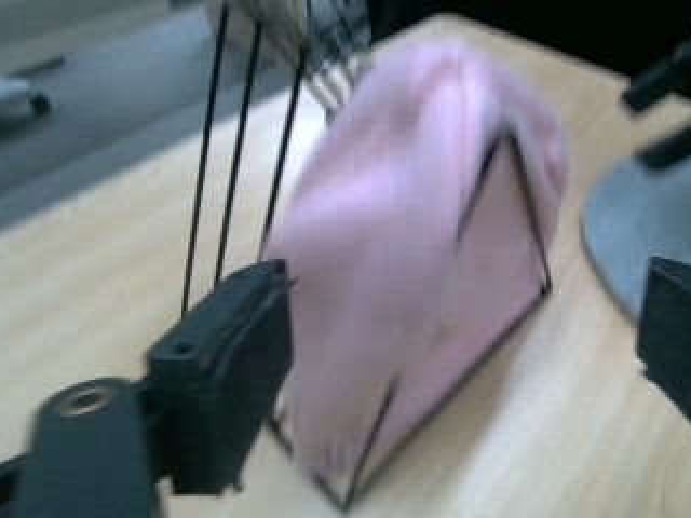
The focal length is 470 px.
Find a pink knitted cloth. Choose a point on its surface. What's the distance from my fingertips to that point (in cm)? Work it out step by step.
Where the fingertips would meet: at (455, 290), depth ≈ 11.4 cm
Pink knitted cloth: at (409, 292), depth ≈ 14.4 cm
Forward = object depth - fingertip depth = 14.4 - 11.4 = 3.0 cm
Right of the fingertips ≈ -1.1 cm
Down from the fingertips ≈ 0.3 cm
Total distance = √(forward² + right² + down²) = √(3.0² + (-1.1)² + 0.3²) = 3.2 cm
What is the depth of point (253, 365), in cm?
7.7
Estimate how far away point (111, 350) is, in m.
0.295
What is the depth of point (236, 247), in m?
0.352
